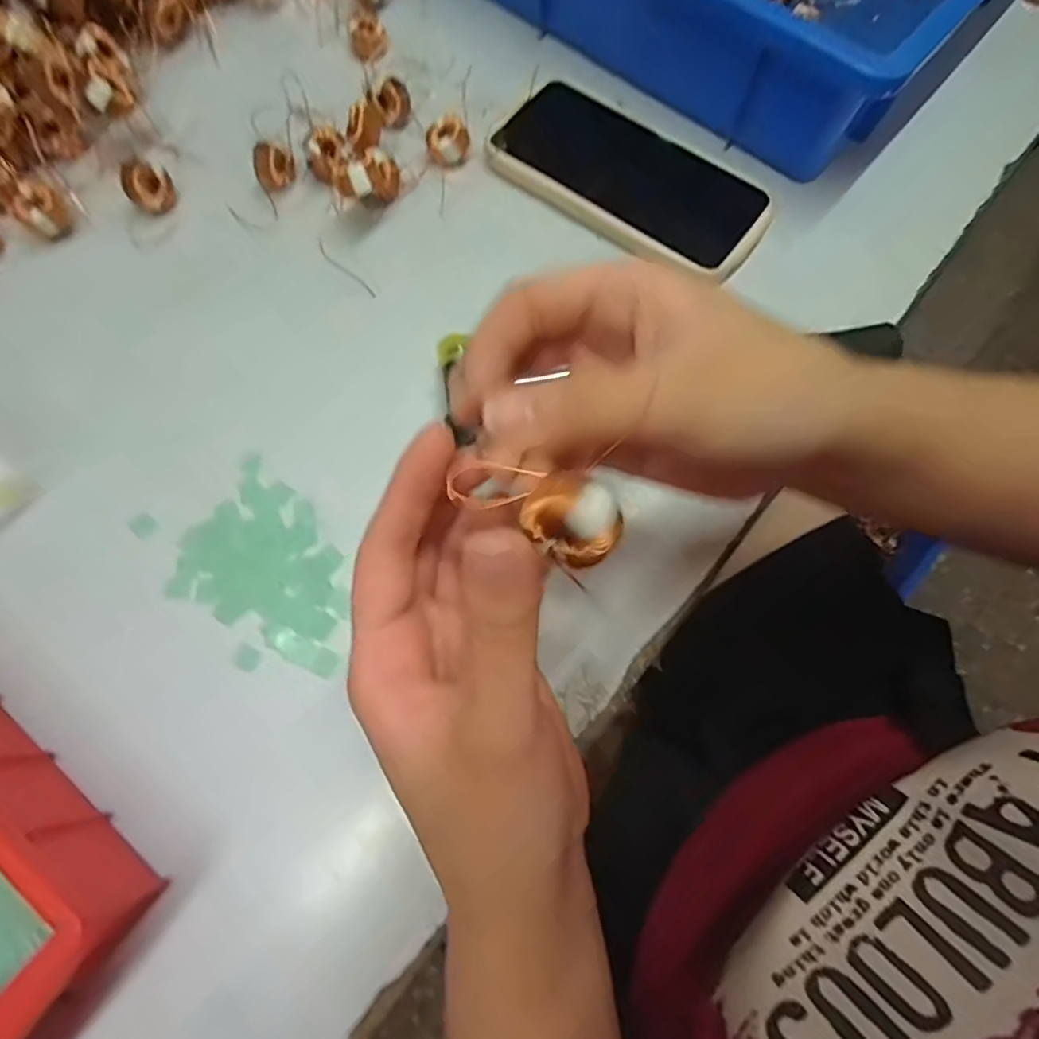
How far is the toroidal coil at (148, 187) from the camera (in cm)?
32.0
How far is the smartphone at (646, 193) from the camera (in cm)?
33.5
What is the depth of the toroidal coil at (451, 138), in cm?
33.7
